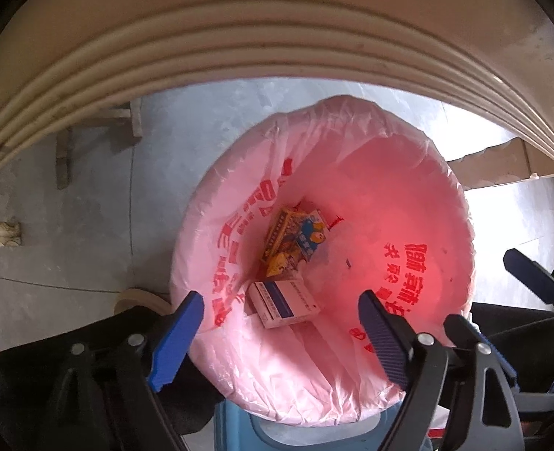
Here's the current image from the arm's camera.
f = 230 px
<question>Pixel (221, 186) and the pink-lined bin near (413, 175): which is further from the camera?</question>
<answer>The pink-lined bin near (413, 175).</answer>
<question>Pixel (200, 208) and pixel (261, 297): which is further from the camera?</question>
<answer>Pixel (261, 297).</answer>
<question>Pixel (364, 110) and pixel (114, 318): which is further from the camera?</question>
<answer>Pixel (114, 318).</answer>
